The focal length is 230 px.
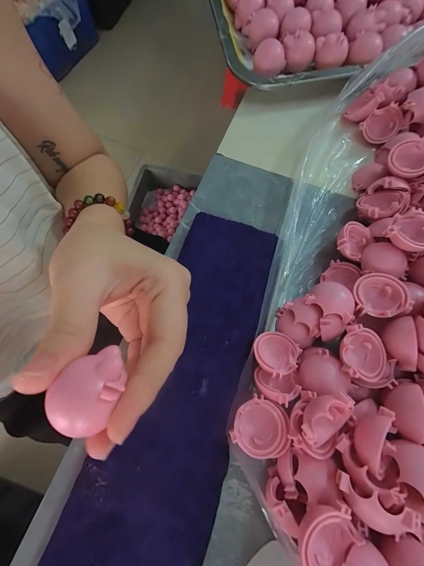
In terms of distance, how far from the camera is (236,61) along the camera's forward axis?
0.730 ft

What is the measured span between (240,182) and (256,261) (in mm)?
79

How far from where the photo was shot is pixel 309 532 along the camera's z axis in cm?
10.4

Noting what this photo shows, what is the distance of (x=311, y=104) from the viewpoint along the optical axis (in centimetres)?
23.8

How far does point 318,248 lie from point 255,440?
147mm

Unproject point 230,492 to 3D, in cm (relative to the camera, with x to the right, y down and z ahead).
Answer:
(1.1, 13.1, 14.6)

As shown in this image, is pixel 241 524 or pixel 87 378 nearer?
pixel 87 378

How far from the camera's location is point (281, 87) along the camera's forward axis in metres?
0.220

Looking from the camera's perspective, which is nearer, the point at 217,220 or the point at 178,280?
the point at 178,280

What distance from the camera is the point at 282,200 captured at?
0.205m

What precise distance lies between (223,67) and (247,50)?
163.4 centimetres

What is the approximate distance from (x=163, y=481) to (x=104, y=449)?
0.073 m

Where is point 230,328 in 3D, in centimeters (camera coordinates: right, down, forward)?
(1.3, 3.3, 16.8)

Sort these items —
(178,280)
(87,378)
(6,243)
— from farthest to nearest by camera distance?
(6,243) → (178,280) → (87,378)

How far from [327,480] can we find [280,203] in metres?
0.191

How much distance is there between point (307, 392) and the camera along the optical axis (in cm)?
13.9

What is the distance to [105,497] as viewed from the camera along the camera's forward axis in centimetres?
13.9

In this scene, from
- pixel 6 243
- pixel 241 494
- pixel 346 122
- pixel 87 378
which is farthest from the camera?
pixel 346 122

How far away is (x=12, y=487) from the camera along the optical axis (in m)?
0.764

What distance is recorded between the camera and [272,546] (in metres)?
0.136

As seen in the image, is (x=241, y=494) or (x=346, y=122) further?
(x=346, y=122)

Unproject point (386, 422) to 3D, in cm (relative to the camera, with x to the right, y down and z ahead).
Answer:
(8.9, 7.1, 12.0)

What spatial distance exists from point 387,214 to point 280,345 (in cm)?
12.4
